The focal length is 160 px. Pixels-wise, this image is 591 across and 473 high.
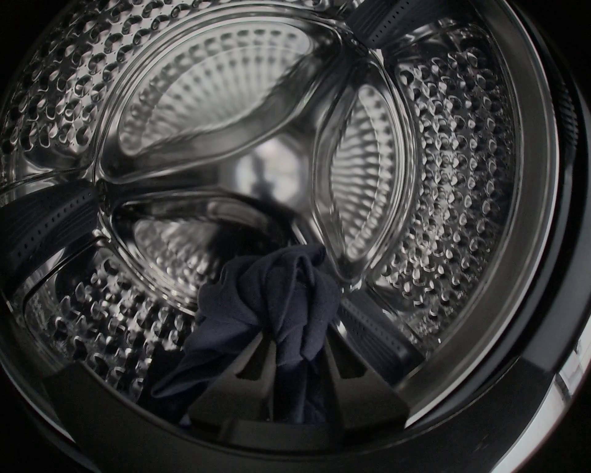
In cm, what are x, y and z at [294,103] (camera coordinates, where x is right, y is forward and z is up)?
(-0.1, 14.2, 14.3)

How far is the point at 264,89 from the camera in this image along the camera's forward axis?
136 mm

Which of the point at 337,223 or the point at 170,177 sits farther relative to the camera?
the point at 337,223

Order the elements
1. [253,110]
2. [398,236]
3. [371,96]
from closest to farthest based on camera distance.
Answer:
[253,110]
[371,96]
[398,236]

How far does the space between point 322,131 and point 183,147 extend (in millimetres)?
159

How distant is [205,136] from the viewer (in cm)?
14.1

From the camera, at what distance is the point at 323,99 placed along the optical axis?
150 mm

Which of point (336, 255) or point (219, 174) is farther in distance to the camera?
point (336, 255)

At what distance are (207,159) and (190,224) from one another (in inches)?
3.51

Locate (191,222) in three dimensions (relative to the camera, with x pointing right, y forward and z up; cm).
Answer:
(-13.6, 18.7, 1.8)

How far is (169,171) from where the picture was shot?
149 millimetres

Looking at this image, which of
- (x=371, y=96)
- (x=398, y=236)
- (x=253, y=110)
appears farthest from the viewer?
(x=398, y=236)

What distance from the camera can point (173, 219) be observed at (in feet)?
0.585

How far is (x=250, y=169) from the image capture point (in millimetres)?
164

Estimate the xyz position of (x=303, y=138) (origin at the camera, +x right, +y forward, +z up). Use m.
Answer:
(0.009, 0.157, 0.106)

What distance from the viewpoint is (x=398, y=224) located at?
258 mm

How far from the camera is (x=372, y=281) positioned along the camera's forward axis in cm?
28.4

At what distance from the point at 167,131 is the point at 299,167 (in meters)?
0.164

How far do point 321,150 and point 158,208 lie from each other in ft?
0.702

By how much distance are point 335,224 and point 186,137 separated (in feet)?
0.717

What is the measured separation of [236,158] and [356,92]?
192mm

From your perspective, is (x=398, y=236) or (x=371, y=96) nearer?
(x=371, y=96)

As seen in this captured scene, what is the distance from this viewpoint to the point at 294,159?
0.165 metres
